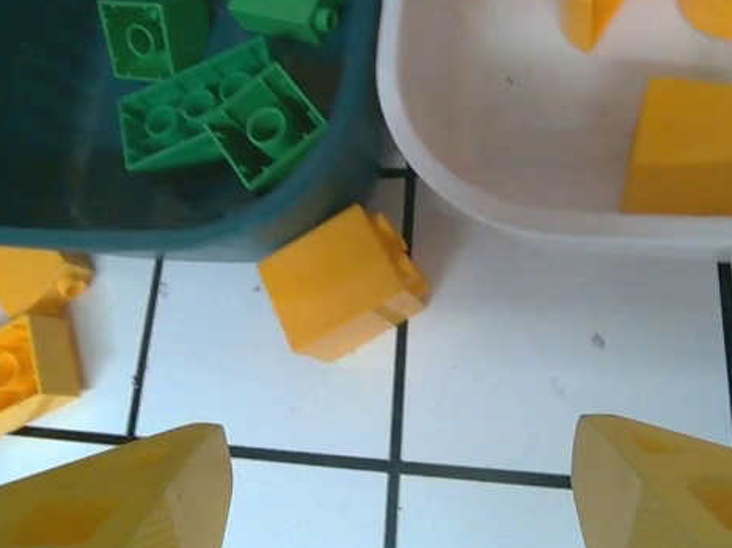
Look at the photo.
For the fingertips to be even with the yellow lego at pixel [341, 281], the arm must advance 9.1 centimeters.
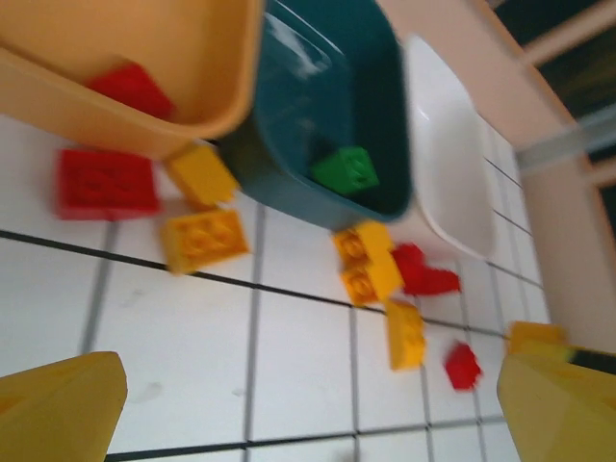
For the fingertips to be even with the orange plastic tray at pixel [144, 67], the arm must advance 20.8 centimeters.
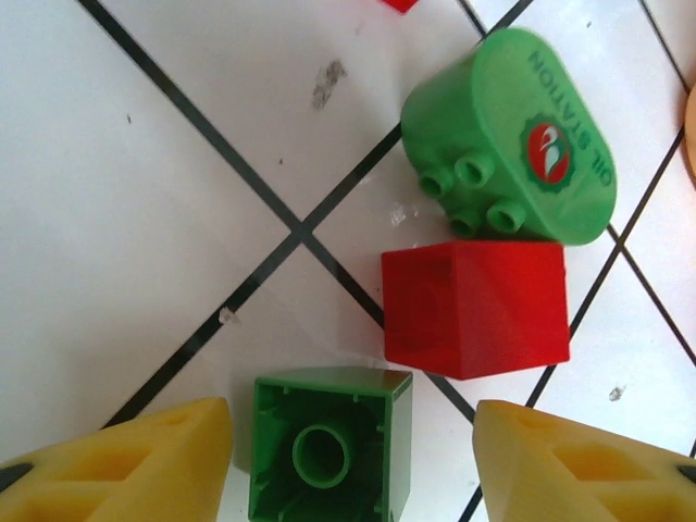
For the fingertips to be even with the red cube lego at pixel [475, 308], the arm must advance 1.5 centimeters.
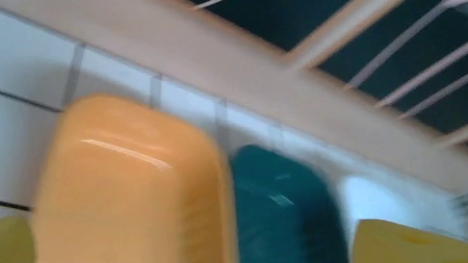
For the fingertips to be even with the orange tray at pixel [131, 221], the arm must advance 19.3 centimeters.
